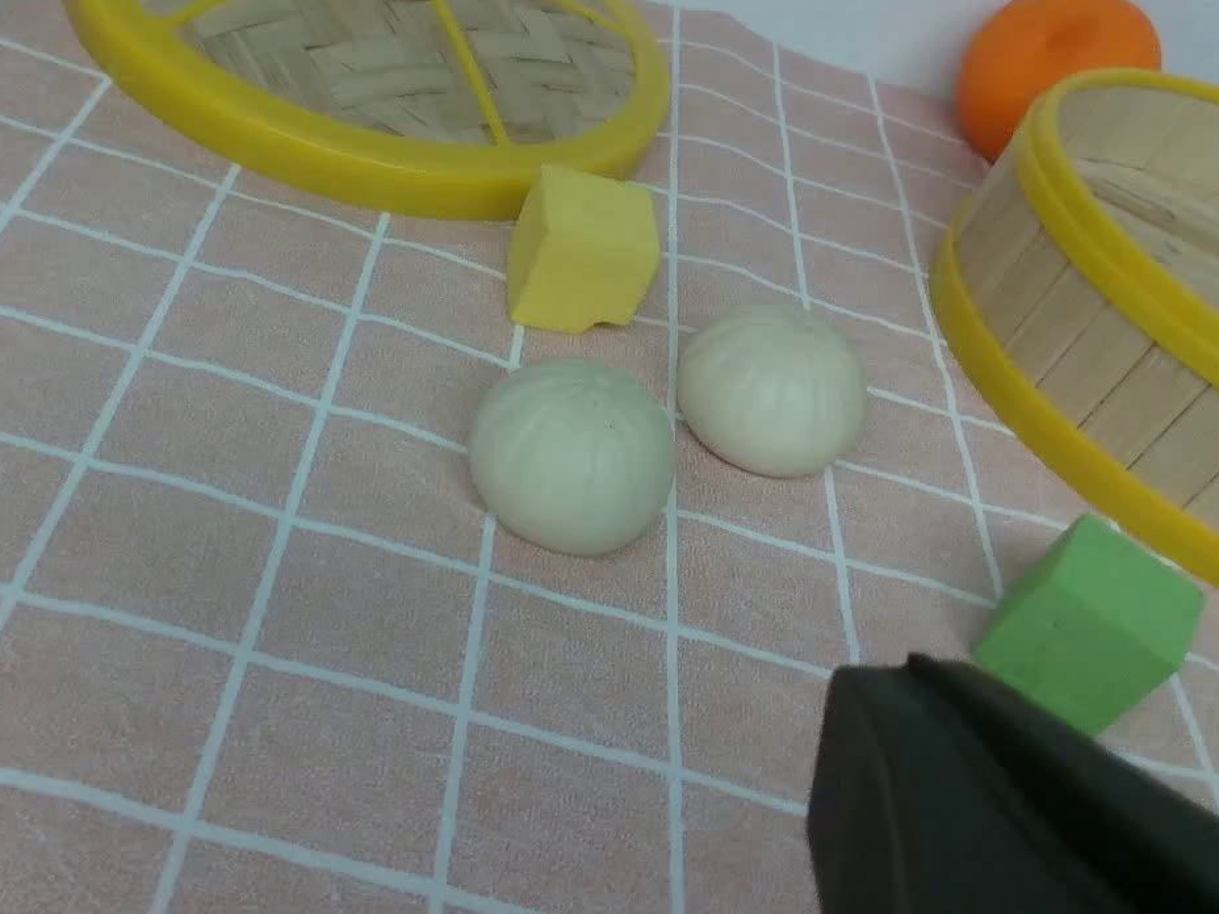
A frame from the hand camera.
<question>In an unaltered print of this photo, which half, left or right, should you tell a friend to check for the part of the basket seen at (1104, 275)?</question>
<answer>right</answer>
<question>After exchanging the two side halves of this picture, would the left half contain the part of the basket seen at (1104, 275)?</question>
<answer>yes</answer>
